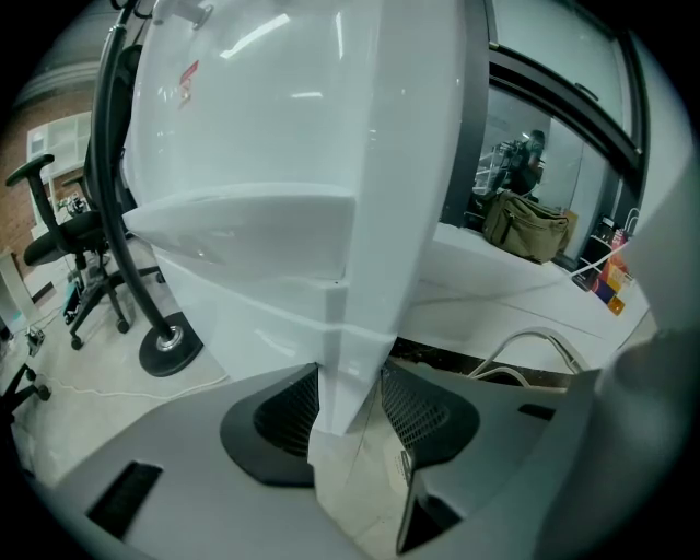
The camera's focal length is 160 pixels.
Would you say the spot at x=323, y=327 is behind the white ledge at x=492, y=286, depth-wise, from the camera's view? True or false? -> false
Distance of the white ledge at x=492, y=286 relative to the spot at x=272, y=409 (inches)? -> roughly 17.1 inches
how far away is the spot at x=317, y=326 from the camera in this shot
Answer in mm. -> roughly 99 millimeters
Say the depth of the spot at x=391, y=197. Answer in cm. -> roughly 5.8 centimeters
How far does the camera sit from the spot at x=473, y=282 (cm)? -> roughly 31.5 centimeters
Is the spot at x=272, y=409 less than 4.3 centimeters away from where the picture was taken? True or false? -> false
